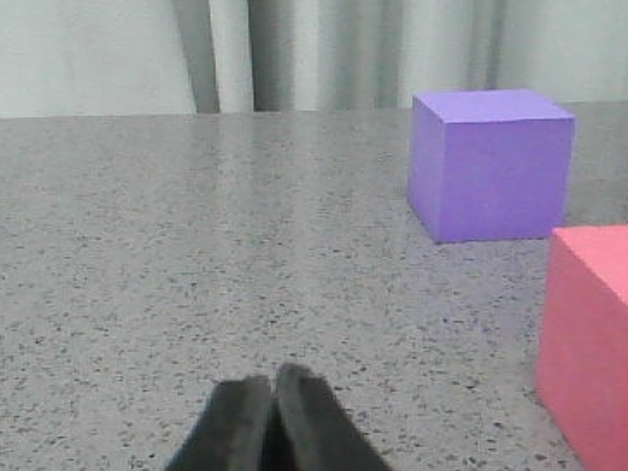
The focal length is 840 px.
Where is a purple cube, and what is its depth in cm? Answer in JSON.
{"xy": [487, 150], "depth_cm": 38.7}
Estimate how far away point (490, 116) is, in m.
0.387
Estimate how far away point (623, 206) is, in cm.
44.7
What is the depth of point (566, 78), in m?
0.664
